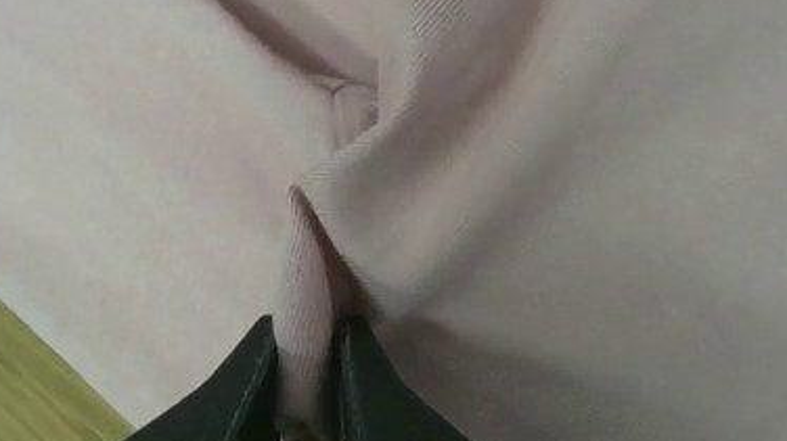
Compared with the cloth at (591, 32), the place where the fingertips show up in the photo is lower.
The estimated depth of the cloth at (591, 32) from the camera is 0.136m.
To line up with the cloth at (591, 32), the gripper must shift right.
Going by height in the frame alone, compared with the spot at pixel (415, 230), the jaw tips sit lower.
